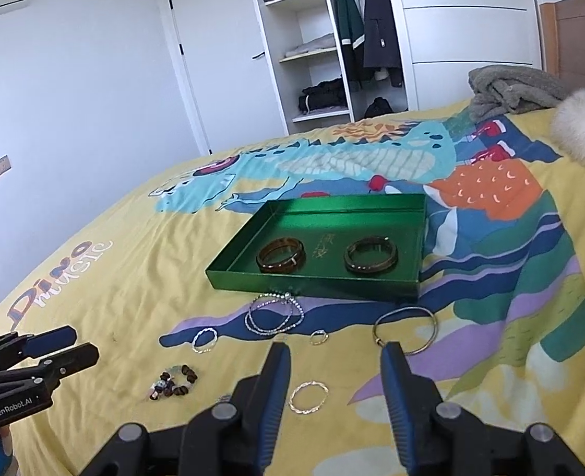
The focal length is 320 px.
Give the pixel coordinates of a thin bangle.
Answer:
(405, 331)

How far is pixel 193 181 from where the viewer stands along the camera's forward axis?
1070 millimetres

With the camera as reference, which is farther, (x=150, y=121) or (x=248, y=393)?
(x=150, y=121)

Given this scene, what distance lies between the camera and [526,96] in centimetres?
59.8

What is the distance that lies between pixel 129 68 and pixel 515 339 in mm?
2738

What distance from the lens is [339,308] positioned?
37.4 centimetres

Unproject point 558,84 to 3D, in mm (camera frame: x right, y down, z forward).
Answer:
(723, -465, 595)

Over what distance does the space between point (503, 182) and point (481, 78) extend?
0.49m

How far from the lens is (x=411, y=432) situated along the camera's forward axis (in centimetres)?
6.6

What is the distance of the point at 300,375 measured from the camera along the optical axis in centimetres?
30.6

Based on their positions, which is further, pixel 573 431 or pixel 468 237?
pixel 468 237

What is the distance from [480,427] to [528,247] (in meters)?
0.35

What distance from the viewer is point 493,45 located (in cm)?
112.2

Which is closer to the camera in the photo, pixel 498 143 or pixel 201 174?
pixel 498 143

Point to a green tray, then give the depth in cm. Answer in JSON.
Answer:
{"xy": [308, 279], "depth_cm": 39.2}

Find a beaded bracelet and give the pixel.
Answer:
(176,381)

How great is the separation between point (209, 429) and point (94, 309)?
59.4 centimetres

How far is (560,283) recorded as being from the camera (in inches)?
8.84

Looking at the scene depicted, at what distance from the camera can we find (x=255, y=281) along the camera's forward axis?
42.9 centimetres

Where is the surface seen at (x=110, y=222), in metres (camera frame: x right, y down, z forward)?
(-0.638, -0.066, 0.992)
